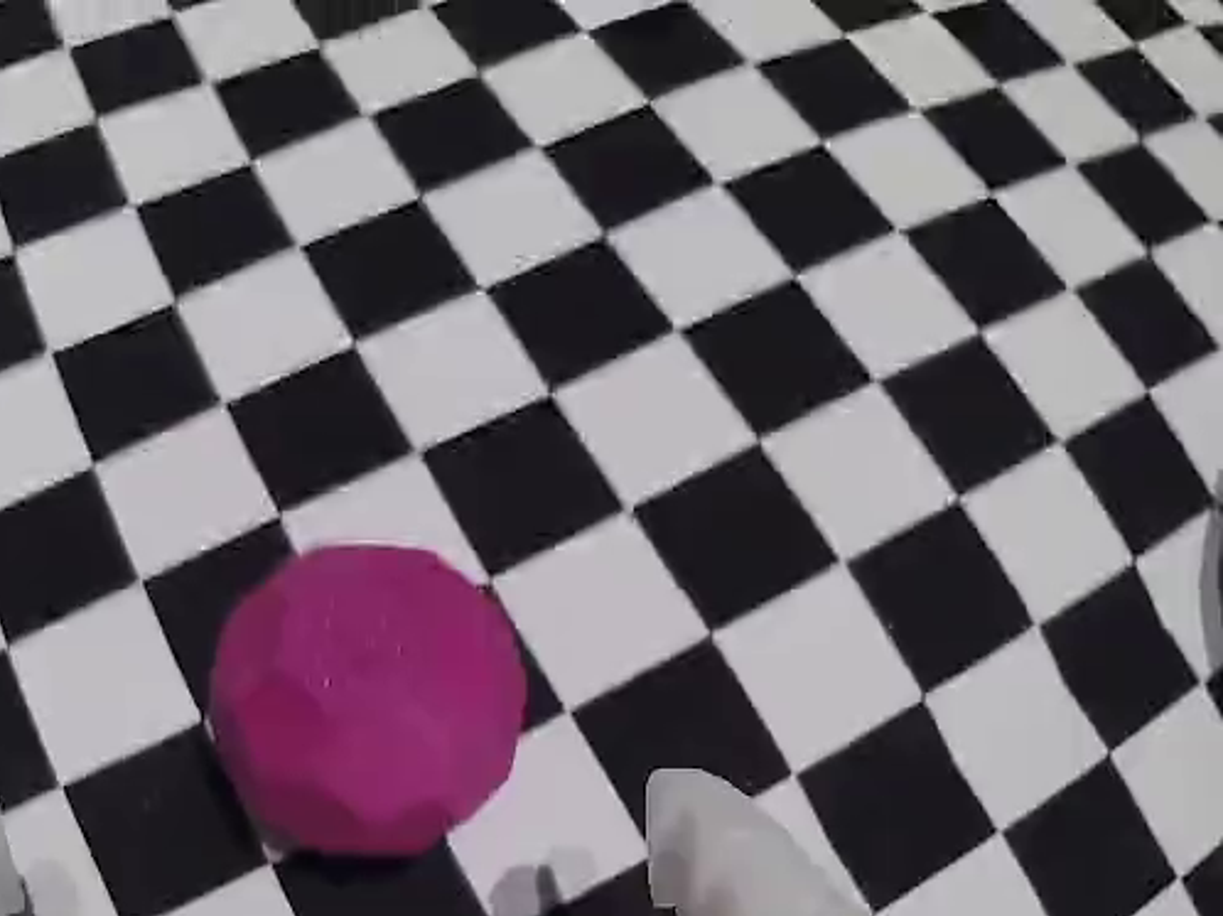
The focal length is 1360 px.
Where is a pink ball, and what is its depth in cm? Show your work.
Pixel: (369, 674)
Edges: (213, 686), (521, 714)
Size in pixels = √((521 - 213)² + (714 - 686)²) = 309 px
Actual size ≈ 3.2 cm
Depth = focal length · actual size / size in pixels = 1360 · 3.2 / 309 = 14.1 cm
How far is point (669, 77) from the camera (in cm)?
20.5
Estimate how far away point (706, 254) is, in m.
0.190
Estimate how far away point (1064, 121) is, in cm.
20.5
